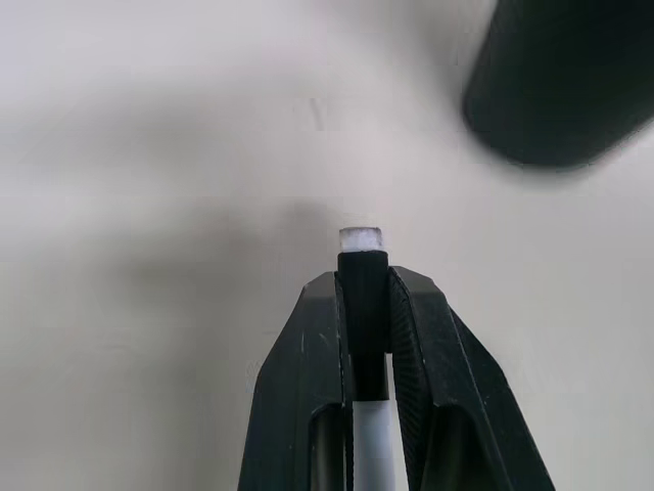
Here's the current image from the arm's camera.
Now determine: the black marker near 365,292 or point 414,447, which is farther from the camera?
The black marker near 365,292

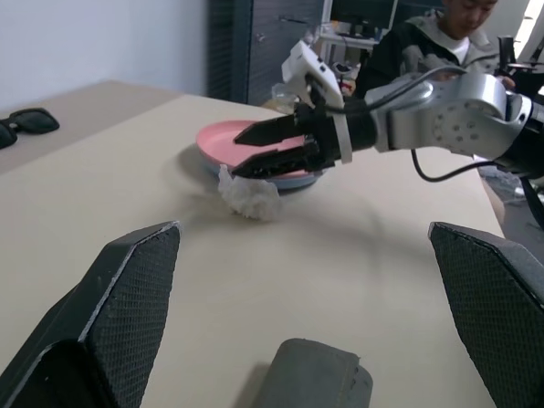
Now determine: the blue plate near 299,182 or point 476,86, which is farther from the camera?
The blue plate near 299,182

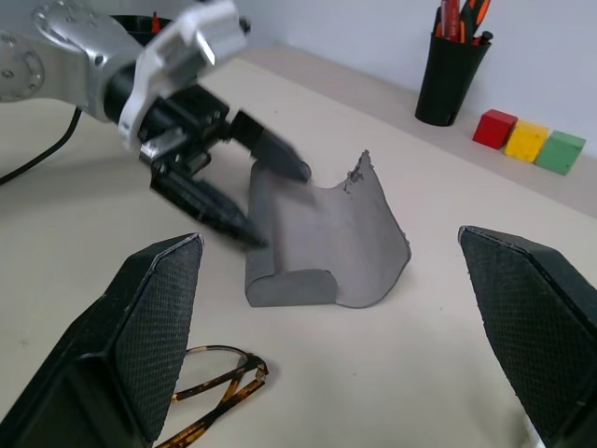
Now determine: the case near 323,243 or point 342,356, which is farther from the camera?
The case near 323,243

